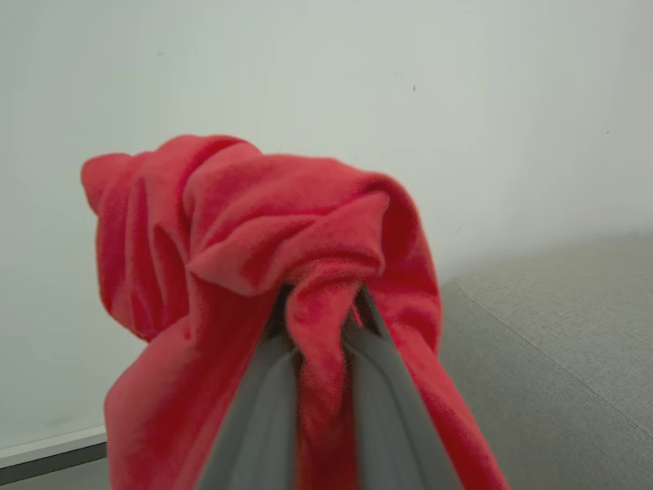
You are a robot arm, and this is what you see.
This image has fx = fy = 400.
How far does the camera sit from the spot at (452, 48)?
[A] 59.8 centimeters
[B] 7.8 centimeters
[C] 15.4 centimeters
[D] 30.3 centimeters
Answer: A
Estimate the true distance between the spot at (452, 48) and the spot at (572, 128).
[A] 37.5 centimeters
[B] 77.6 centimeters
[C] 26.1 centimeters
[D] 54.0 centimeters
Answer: A
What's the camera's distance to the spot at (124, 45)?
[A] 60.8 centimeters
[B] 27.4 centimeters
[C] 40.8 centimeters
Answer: C
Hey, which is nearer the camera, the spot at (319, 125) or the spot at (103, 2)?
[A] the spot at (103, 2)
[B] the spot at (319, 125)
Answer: A
